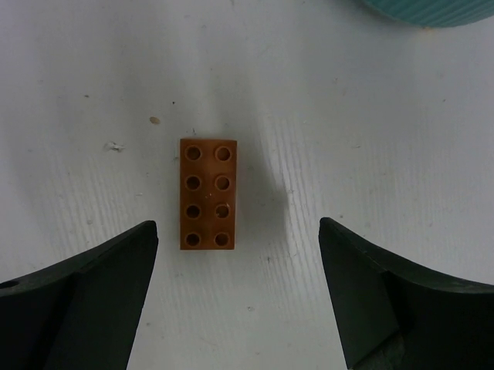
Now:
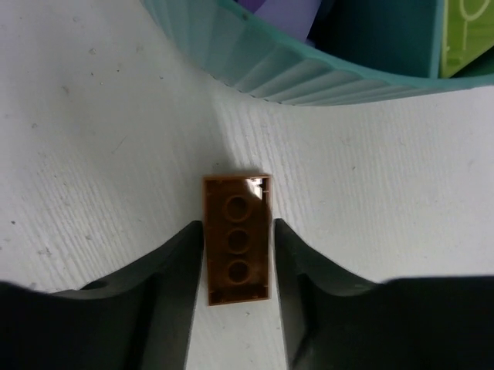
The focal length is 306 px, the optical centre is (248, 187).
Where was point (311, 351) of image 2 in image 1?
on the gripper
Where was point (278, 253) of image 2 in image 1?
on the gripper
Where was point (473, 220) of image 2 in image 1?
out of view
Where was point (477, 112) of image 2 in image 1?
out of view
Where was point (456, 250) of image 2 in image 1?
out of view
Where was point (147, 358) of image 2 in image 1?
on the gripper
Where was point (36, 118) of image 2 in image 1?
[207, 20]
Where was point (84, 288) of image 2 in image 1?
on the gripper
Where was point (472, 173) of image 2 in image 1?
out of view
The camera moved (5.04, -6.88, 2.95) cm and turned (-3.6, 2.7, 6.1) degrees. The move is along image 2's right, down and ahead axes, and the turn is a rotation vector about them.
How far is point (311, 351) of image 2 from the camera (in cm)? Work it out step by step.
Same point in image 1: it moves with the camera, so can't triangulate
Depth by eye ≈ 6.4 cm
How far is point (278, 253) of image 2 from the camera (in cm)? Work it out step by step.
Same point in image 1: it moves with the camera, so can't triangulate
Depth by eye ≈ 12.0 cm
